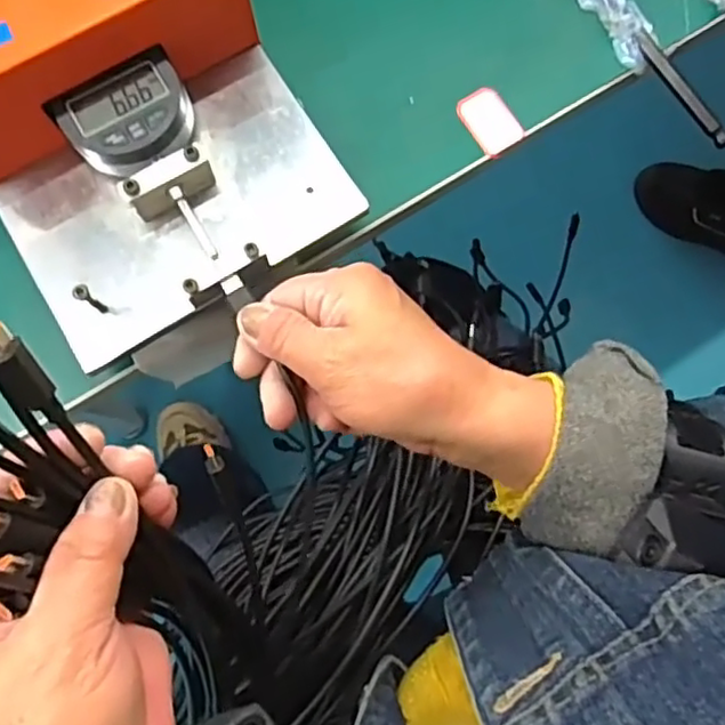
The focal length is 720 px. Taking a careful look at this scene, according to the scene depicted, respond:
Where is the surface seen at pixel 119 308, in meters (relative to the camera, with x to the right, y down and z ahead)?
(-0.111, -0.027, 0.330)

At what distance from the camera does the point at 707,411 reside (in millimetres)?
315

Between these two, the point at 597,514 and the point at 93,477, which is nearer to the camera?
the point at 93,477

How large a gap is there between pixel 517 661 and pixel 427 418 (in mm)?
91

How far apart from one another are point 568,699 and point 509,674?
0.037m

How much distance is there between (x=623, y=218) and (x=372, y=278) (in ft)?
3.290

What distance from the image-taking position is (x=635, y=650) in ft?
0.751

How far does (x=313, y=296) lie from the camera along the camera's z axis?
0.974 feet

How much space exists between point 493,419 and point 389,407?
0.041 meters

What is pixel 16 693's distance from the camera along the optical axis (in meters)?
0.204

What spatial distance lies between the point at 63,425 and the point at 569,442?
17.9cm

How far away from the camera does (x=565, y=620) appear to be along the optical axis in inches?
10.52

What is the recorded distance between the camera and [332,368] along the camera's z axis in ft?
0.908

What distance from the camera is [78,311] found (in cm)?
32.7

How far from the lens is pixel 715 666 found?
8.27 inches

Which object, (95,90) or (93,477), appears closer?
(93,477)

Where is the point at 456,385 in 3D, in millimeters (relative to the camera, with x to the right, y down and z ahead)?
(36, 7, 275)

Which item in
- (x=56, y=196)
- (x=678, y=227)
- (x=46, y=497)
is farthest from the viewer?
(x=678, y=227)

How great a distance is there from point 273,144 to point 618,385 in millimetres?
194

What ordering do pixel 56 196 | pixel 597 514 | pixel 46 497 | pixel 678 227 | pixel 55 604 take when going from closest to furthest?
1. pixel 55 604
2. pixel 46 497
3. pixel 597 514
4. pixel 56 196
5. pixel 678 227

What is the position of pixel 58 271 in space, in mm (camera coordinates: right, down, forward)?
(-138, -44, 327)

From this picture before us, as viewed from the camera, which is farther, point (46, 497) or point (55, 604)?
point (46, 497)

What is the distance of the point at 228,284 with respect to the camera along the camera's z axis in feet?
1.030
